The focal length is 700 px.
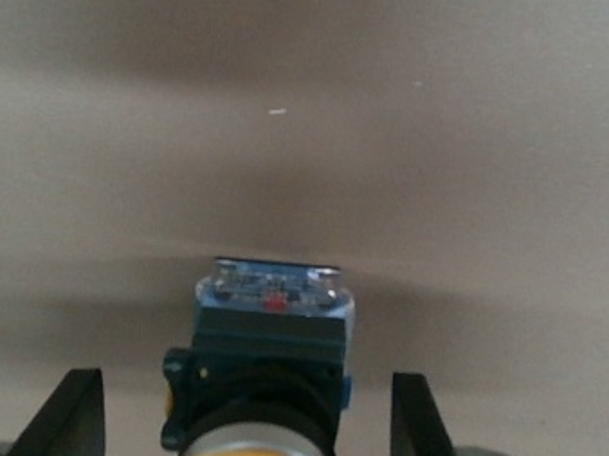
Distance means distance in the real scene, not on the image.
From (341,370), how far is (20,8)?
0.350 ft

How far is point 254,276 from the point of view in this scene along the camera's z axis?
17.3 cm

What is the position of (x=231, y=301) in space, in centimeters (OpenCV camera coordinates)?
(-1.6, 1.6, 16.0)

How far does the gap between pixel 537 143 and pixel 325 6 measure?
0.060m

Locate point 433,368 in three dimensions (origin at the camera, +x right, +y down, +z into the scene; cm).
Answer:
(3.4, 3.7, 19.0)

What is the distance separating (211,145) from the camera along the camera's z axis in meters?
0.165

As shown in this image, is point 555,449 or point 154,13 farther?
point 555,449

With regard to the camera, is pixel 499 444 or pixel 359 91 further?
pixel 499 444

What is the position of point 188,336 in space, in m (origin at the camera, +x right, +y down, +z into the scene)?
(-0.030, 0.028, 0.186)

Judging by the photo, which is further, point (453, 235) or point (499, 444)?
point (499, 444)

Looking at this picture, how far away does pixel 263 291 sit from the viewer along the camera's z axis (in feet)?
0.545

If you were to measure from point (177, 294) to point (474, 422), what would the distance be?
0.088m

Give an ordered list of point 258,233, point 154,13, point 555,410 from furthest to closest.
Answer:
point 555,410 > point 258,233 > point 154,13

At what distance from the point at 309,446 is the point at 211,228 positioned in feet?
0.218

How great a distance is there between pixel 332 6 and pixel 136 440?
129 millimetres

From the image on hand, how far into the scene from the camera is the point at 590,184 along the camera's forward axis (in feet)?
0.557

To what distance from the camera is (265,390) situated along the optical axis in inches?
5.44

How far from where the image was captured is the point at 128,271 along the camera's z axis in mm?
178

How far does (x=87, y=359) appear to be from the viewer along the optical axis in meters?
0.188

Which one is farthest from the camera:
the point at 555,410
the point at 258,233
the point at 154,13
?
the point at 555,410

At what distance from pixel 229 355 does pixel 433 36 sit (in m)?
0.083

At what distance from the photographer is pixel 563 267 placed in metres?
0.179

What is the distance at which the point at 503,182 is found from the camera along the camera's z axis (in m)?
0.170
